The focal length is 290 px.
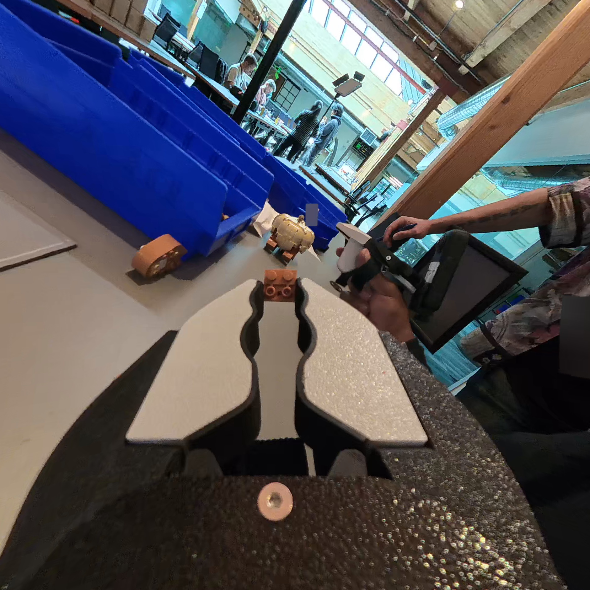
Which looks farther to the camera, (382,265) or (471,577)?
(382,265)

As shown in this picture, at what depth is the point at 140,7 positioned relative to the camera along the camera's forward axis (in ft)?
7.022

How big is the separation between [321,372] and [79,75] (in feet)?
1.051

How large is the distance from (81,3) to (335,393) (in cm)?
253.9

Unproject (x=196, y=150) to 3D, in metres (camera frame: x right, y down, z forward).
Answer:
(-0.154, -0.221, 0.444)

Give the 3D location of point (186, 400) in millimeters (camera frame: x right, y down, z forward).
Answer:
(-27, 26, 68)

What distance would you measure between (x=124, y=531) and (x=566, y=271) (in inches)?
45.06

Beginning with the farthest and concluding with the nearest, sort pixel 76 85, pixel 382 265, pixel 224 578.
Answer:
pixel 382 265 → pixel 76 85 → pixel 224 578

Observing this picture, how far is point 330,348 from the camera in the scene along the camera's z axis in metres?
0.087

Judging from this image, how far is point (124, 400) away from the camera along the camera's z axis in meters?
0.067

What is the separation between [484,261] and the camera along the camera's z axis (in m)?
0.812

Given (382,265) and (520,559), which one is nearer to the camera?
(520,559)

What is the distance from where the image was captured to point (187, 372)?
0.076 m

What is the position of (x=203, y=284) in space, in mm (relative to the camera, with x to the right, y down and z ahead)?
(-100, -10, 307)

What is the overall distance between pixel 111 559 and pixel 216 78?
568.9 cm

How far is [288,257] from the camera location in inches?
19.40

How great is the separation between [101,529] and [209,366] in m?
0.040

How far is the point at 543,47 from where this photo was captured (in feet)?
4.544

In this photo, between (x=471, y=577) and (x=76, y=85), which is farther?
(x=76, y=85)

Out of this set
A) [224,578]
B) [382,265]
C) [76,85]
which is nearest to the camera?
[224,578]

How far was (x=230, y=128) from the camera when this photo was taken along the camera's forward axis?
0.774 m

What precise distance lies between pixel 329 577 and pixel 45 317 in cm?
21.4

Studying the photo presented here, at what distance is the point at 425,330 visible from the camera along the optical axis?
0.884 m
